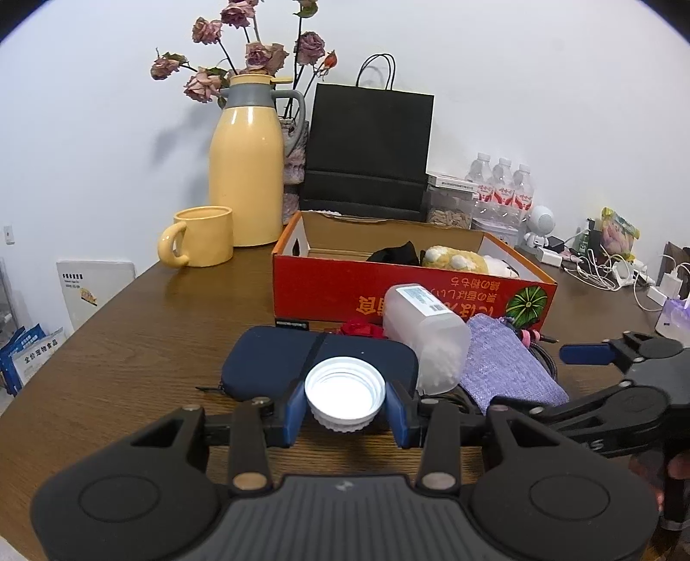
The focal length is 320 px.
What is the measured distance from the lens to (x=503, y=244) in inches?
17.95

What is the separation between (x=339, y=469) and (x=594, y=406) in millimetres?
161

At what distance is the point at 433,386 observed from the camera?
0.797 feet

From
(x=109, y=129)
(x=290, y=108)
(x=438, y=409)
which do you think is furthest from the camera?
(x=109, y=129)

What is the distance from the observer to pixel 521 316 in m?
0.339

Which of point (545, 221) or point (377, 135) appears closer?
point (377, 135)

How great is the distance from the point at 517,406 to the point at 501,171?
0.718 metres

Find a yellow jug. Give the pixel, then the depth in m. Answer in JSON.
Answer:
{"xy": [245, 172], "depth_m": 0.473}

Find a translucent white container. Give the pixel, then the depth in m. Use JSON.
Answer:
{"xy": [426, 332], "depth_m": 0.227}

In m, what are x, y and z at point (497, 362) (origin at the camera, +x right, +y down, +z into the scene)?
(0.137, 0.046, 0.265)

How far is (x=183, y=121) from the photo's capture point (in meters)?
0.653

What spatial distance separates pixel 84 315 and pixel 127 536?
1303mm

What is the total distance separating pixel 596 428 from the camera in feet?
0.377

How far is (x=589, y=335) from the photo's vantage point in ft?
1.200

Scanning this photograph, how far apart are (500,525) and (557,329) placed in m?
0.423

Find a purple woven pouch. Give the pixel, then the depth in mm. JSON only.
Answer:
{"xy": [509, 367], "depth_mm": 258}

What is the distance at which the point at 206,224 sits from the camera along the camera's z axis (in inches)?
16.45

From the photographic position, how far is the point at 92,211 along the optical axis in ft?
2.472

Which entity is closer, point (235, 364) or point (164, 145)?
point (235, 364)

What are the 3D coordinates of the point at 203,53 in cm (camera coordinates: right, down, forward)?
(-36.5, -66.3, 56.0)

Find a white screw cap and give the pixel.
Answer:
(345, 386)

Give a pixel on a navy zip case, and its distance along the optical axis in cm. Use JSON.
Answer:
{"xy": [276, 360], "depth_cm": 21.7}
